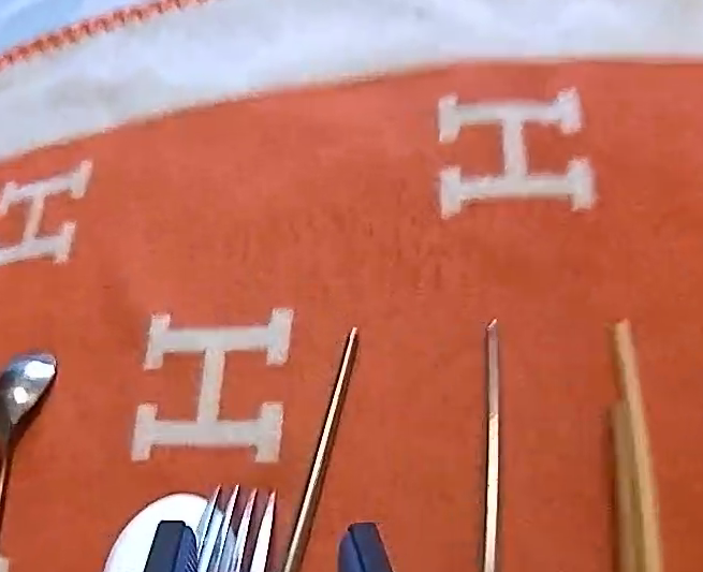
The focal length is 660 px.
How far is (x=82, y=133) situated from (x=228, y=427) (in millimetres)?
139

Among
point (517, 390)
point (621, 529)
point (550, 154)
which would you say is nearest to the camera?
point (621, 529)

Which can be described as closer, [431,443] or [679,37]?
[431,443]

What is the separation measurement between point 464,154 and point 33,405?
5.94 inches

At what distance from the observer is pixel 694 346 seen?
151mm

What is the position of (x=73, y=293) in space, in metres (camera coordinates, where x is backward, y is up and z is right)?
(-0.202, -0.001, -0.090)

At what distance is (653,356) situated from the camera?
0.152 m

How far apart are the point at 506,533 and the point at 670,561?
4.1 centimetres

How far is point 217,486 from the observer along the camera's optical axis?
163 millimetres

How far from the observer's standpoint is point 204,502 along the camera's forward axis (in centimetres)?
16.1

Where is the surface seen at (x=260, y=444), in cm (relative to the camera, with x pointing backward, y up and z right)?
(-16.5, -4.1, -2.3)

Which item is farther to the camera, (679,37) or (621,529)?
(679,37)

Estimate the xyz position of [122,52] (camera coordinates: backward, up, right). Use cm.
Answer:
(-25.5, 10.2, -9.3)

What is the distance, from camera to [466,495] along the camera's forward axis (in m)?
0.148

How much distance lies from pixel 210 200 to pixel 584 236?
113 mm

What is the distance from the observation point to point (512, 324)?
16.5cm

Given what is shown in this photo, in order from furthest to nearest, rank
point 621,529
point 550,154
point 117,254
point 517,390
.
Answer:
point 117,254, point 550,154, point 517,390, point 621,529

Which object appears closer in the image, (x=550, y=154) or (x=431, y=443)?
(x=431, y=443)

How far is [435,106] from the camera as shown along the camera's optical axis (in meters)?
0.201

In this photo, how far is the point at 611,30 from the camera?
0.660ft

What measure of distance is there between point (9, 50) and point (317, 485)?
269mm

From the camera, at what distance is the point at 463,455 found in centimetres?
15.2

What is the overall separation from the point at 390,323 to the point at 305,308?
0.024 m
